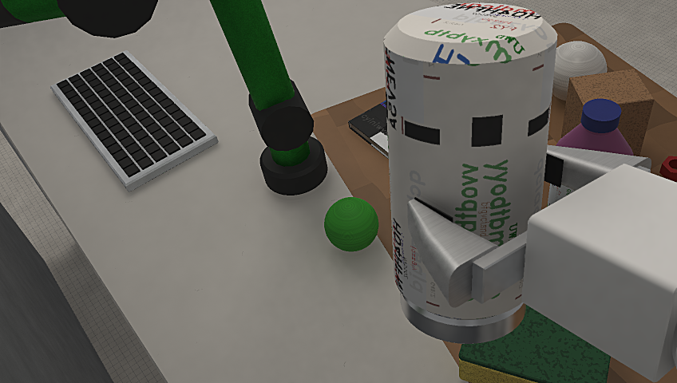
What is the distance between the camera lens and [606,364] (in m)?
0.50

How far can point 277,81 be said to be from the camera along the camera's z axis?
0.65 m

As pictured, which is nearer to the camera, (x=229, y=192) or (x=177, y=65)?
(x=229, y=192)

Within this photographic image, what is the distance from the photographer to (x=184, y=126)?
0.84 m

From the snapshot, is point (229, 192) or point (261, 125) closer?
point (261, 125)

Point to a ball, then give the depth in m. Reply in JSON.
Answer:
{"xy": [351, 224], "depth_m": 0.630}

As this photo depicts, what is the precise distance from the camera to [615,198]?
9.08 inches

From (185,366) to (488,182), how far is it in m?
0.44

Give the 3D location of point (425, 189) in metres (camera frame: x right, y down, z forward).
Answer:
(0.036, -0.001, 0.262)

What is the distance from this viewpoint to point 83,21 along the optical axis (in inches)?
15.14

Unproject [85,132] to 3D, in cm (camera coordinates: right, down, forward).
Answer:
(-34.5, -8.0, 86.6)

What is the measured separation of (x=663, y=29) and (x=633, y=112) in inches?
59.45

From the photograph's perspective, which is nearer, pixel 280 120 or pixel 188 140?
pixel 280 120

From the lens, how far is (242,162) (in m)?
0.80

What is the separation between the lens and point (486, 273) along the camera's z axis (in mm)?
222

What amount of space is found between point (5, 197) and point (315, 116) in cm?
134.1

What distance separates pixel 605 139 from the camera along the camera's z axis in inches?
20.94

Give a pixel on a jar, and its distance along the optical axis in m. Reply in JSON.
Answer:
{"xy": [466, 145], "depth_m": 0.245}

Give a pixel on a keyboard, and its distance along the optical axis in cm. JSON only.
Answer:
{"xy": [132, 119], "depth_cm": 86.6}

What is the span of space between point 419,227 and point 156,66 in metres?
0.83
